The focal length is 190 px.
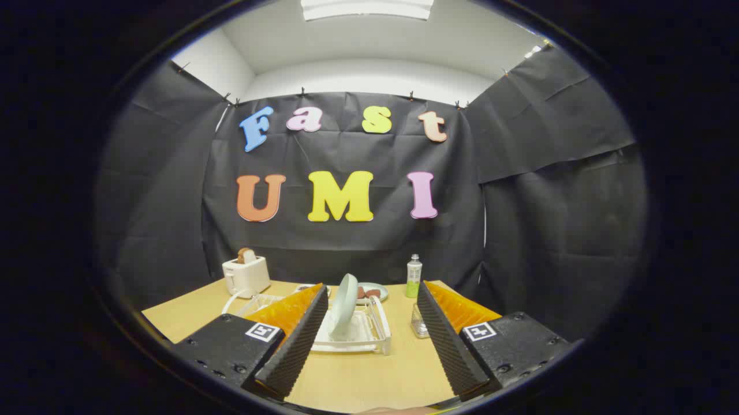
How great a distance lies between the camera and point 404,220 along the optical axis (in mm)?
1019

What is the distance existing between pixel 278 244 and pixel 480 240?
1.20 metres

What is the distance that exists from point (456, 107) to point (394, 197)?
101.1cm

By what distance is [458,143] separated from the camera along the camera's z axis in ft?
3.61

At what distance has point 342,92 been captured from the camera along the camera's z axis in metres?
1.02

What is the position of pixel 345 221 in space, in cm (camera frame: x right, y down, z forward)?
(-15.4, 5.4, 97.7)

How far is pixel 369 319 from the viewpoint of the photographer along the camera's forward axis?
48.3cm

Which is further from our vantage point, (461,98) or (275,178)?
(461,98)

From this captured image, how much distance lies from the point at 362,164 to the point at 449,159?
55.2cm

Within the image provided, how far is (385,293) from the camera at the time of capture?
72.1cm

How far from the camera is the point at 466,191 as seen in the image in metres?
1.07

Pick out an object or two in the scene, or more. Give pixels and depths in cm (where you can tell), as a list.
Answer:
- green-and-white bottle [414, 276]: 69.5 cm
- wooden table [358, 380]
- small clear container [420, 327]
- pale green plate [343, 311]

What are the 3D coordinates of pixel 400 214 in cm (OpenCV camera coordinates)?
(14.1, 1.3, 101.9)

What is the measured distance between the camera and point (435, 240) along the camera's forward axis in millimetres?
1035

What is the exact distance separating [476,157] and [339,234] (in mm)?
1052

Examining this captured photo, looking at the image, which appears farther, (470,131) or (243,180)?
(470,131)

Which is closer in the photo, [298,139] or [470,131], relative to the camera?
[298,139]

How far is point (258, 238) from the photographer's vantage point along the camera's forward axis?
0.89 metres
